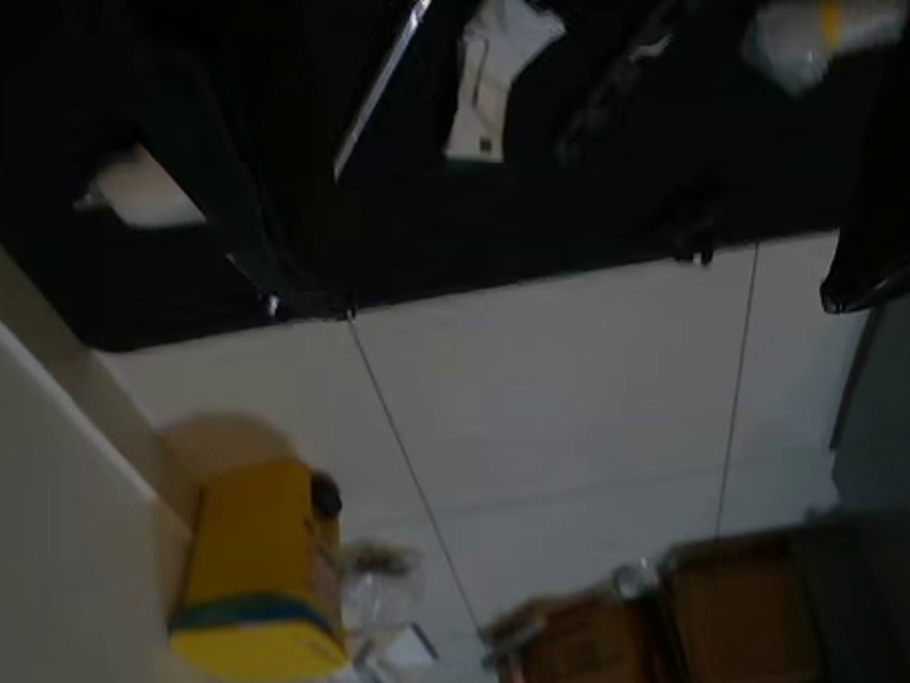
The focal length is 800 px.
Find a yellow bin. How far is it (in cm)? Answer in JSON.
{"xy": [258, 619], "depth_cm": 106.2}
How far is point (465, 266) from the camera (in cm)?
96.1
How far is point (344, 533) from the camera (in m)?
1.415
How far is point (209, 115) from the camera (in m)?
0.072
